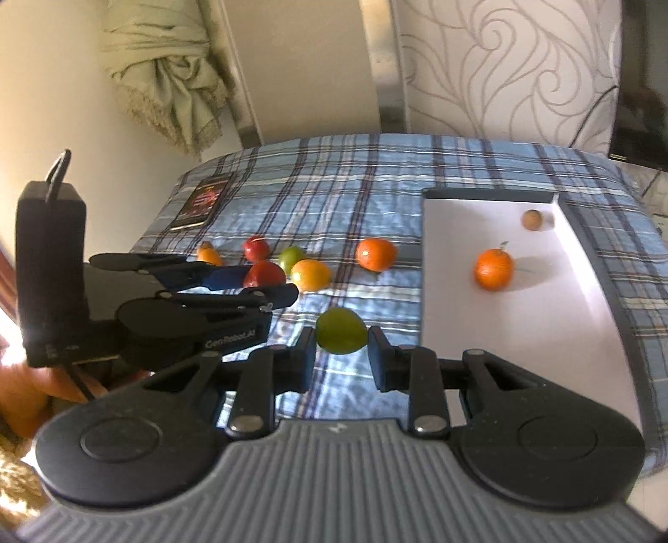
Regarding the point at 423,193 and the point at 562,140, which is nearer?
the point at 423,193

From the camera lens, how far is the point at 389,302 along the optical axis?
0.945 ft

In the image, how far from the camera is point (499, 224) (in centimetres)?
32.6

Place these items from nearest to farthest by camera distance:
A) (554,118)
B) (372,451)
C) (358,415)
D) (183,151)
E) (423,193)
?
(372,451)
(358,415)
(423,193)
(554,118)
(183,151)

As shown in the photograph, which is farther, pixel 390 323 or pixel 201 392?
pixel 390 323

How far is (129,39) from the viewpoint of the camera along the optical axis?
0.374 meters

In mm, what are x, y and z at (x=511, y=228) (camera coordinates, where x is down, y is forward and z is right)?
(-48, 319, 206)

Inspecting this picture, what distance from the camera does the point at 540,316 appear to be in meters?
0.232

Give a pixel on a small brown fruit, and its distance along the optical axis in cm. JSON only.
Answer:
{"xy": [530, 219], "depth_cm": 30.3}

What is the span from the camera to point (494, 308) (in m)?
0.250

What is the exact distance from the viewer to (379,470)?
4.5 cm

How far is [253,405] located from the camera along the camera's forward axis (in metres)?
0.064

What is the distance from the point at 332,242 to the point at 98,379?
0.934 feet

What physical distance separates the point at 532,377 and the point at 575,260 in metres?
0.274

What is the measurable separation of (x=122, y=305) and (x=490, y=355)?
156 mm

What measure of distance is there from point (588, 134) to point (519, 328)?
59.4 centimetres

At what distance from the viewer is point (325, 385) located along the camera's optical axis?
0.763ft

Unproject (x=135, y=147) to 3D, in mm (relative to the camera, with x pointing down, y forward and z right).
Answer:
(-266, 546, -439)

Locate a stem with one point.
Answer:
[503,245]
